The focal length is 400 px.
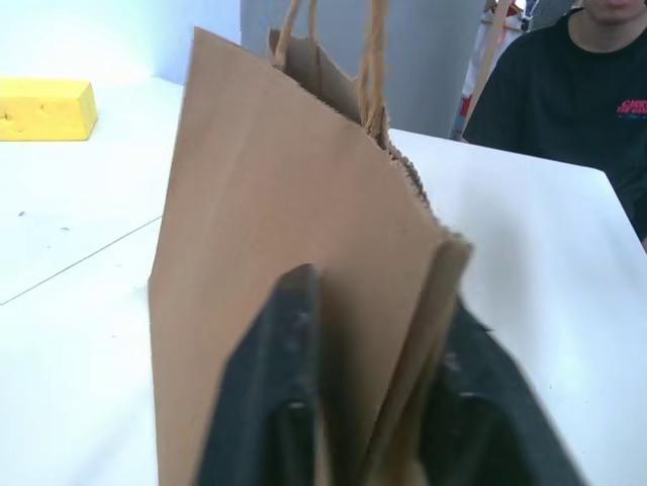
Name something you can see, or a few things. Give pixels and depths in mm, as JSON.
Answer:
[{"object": "black shirt", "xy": [575, 92], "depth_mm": 863}]

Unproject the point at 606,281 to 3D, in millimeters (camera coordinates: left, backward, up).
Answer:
(-228, -318, -30)

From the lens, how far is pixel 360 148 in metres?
0.085

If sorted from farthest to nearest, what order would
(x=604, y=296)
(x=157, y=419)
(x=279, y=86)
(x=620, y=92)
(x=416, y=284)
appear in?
(x=620, y=92), (x=604, y=296), (x=157, y=419), (x=279, y=86), (x=416, y=284)

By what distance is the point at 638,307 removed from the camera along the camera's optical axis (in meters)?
0.294

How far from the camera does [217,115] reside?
0.170m

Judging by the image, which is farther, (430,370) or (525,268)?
(525,268)

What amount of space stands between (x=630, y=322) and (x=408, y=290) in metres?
0.300

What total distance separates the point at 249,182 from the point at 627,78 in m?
1.036

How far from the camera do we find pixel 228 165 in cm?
15.0

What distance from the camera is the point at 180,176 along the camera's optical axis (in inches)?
8.43

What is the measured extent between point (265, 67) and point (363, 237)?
89mm

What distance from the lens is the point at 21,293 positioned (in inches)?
9.60

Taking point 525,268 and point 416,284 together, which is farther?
point 525,268

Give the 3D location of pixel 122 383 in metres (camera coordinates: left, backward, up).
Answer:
(0.100, -0.196, -0.069)

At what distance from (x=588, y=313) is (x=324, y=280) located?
273mm

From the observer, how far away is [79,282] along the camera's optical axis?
0.256 meters

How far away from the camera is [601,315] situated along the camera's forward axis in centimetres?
28.1
